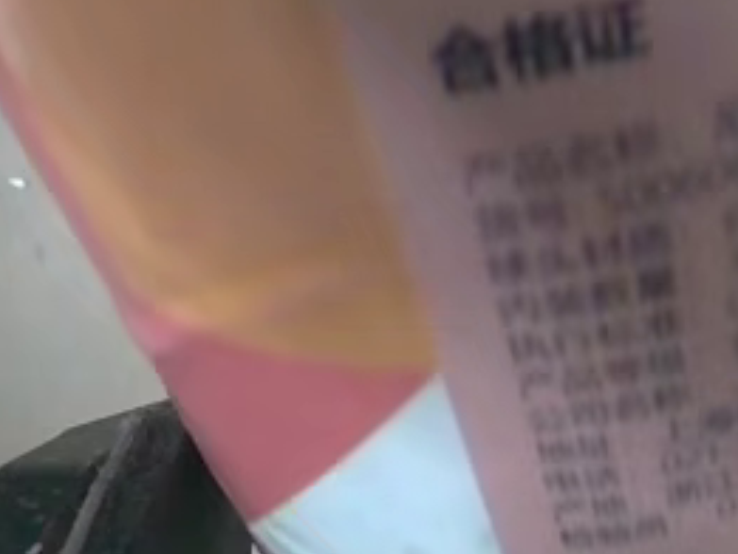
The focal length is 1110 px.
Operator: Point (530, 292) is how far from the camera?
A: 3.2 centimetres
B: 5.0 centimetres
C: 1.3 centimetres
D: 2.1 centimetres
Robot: B
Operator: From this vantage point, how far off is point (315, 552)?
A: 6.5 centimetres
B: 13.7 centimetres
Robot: A
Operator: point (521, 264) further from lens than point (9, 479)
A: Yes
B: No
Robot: B
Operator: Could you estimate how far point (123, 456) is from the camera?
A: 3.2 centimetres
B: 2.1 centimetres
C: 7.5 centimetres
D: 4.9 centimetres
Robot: C
